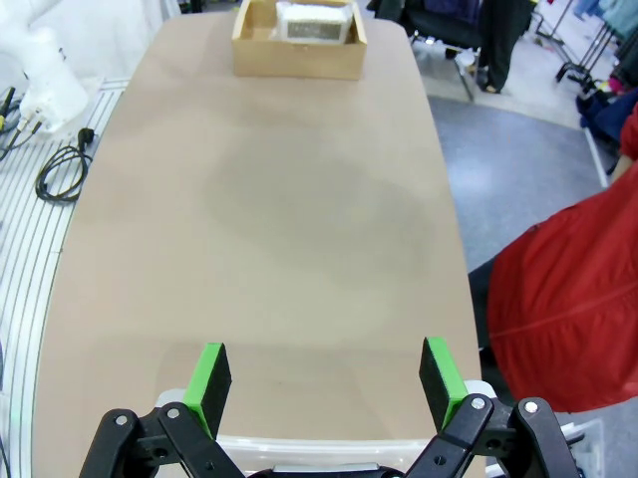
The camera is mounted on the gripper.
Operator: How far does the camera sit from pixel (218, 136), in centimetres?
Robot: ~56.3 cm
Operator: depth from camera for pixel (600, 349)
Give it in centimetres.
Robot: ~38.3 cm
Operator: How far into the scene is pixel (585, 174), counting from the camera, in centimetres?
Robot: ~191.0 cm
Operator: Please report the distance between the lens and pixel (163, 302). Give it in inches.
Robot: ~17.1 in
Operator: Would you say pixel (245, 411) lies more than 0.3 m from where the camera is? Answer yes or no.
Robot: yes
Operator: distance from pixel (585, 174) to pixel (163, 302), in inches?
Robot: ~98.9 in
